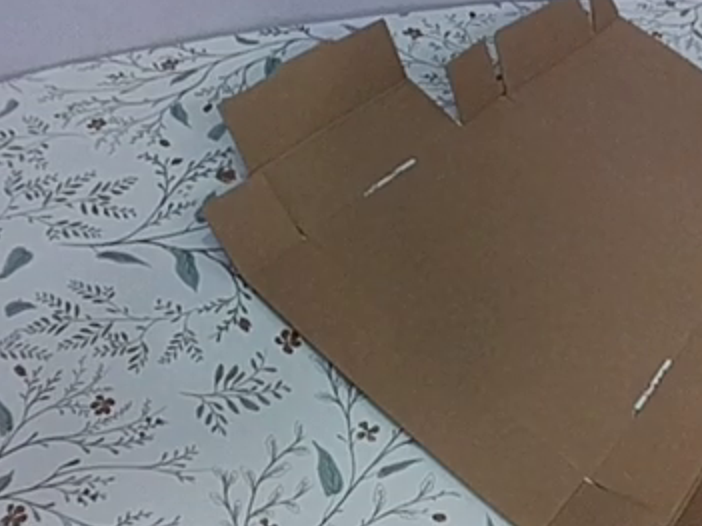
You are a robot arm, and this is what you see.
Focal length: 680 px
Measured from the camera, the spot at pixel <537, 391> is 437 mm away.
Measured from the camera, the spot at pixel <93, 235> is 478 mm away.
Measured from the camera, the spot at pixel <601, 35> is 678 mm away.
Measured from the camera, the spot at pixel <147, 465> is 389 mm away.
Measured from the camera, the spot at pixel <123, 353> is 428 mm away.
